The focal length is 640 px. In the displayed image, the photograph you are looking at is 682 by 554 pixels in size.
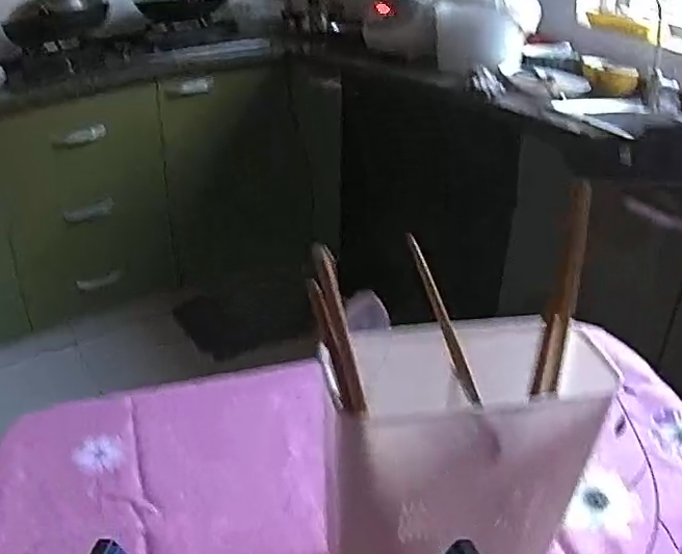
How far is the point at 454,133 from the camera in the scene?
132.7 centimetres

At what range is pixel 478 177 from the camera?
4.265 ft

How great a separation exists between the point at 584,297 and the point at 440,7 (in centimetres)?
74.2

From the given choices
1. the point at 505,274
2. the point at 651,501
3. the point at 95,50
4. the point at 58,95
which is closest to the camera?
the point at 651,501

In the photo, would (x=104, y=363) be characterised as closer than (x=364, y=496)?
No

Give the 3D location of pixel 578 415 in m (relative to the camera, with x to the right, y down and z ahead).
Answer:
(0.115, 0.062, 0.287)

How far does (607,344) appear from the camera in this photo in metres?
0.60

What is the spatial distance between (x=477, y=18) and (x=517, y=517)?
4.159ft

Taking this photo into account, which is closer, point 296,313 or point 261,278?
point 296,313

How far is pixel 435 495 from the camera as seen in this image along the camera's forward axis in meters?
0.29

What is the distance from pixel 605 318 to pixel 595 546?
784mm

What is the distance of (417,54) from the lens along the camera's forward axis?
154.1 cm

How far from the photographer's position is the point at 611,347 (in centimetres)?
60.1

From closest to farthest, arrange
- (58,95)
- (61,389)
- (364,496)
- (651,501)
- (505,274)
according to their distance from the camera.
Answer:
(364,496) → (651,501) → (505,274) → (58,95) → (61,389)

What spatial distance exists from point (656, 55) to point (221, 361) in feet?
4.58

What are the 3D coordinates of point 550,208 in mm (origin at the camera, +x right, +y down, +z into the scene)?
(389, -138, 1150)

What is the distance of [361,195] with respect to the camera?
1.70 meters

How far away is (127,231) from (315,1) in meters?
1.01

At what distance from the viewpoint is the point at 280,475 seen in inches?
17.27

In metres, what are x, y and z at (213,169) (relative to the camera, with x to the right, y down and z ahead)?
(-0.365, -0.320, 1.838)

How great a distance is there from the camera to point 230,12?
2.17m

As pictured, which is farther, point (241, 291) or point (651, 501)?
point (241, 291)

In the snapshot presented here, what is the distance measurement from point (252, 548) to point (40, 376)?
5.002 feet
